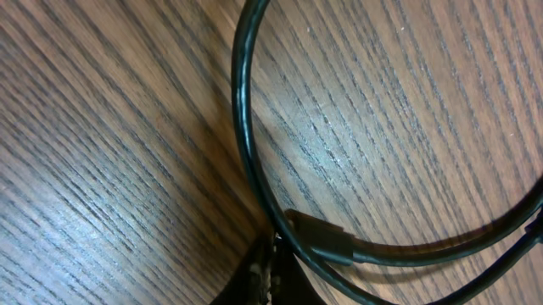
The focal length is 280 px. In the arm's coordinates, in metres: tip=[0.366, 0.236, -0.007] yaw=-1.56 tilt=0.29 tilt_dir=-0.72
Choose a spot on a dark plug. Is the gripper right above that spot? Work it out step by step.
Dark plug: pixel (321, 242)
Where the gripper would land: (267, 245)
Offset right in the picture ≈ 0.018 m
Offset up in the picture ≈ 0.003 m
Picture right, in the arm's axes = (cos(yaw), sin(yaw)) = (cos(-1.56), sin(-1.56)) = (0.011, -1.000)
Picture up, in the arm's axes = (-sin(yaw), cos(yaw)) = (1.000, 0.011)
Move = offset right * picture right + offset up * picture up = 0.018 * (0.011, -1.000) + 0.003 * (1.000, 0.011) = (0.003, -0.018) m
New position = tip + move = (0.366, 0.236) + (0.003, -0.018) = (0.369, 0.218) m
Length of the move = sqrt(0.003^2 + (-0.018)^2) = 0.018 m
Lined up (within 0.02 m)? 0.018 < 0.02, so yes
